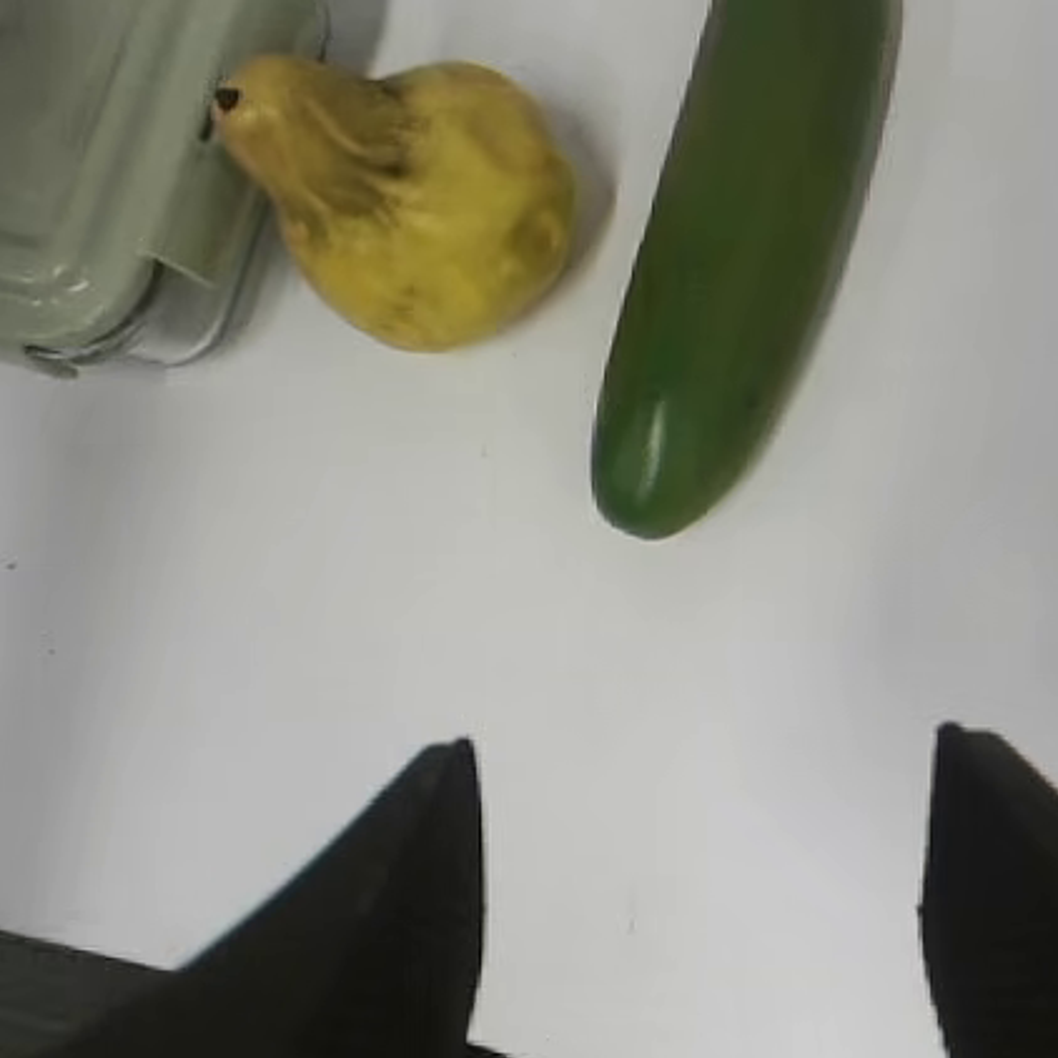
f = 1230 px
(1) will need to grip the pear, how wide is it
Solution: 70 mm
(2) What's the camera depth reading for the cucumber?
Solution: 292 mm
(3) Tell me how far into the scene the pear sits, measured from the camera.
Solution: 290 mm
